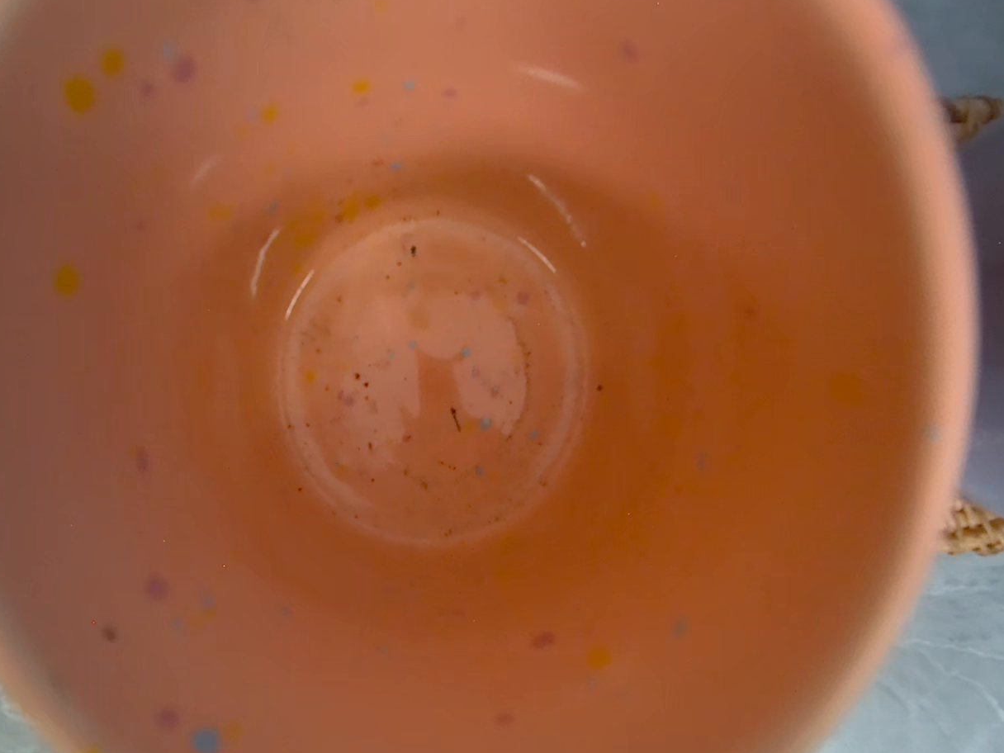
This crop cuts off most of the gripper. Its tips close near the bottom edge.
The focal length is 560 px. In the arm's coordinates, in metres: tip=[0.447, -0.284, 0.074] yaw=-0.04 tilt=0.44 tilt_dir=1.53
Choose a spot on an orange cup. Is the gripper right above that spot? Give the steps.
Orange cup: pixel (429, 316)
Where the gripper would land: (429, 623)
Offset right in the image ≈ 0.000 m
Offset up in the image ≈ 0.074 m
Image right, in the arm's axes = (cos(yaw), sin(yaw)) = (cos(-0.04), sin(-0.04)) = (0.999, -0.040)
Image up, in the arm's axes = (-sin(yaw), cos(yaw)) = (0.040, 0.999)
Move = offset right × image right + offset up × image up = 0.000 × (0.999, -0.040) + 0.074 × (0.040, 0.999) = (0.003, 0.074) m
Target = tip + move = (0.447, -0.284) + (0.003, 0.074) = (0.450, -0.210) m
Length of the move = √(0.003² + 0.074²) = 0.074 m
Lined up (within 0.02 m)? 0.074 ≥ 0.02, so no
